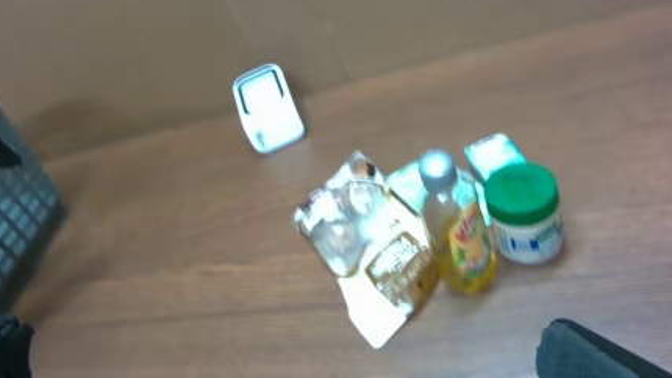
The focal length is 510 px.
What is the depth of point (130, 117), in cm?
107.0
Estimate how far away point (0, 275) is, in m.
0.784
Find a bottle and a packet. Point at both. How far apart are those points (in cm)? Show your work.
Bottle: pixel (463, 250), depth ≈ 47.2 cm
Packet: pixel (358, 224), depth ≈ 60.6 cm
Offset across the image ≈ 8.2 cm
Depth offset = 60.6 - 47.2 = 13.4 cm
Distance = sqrt(offset across the image^2 + depth offset^2) = sqrt(8.2^2 + 13.4^2) = 15.7 cm
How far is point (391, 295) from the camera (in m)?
0.522
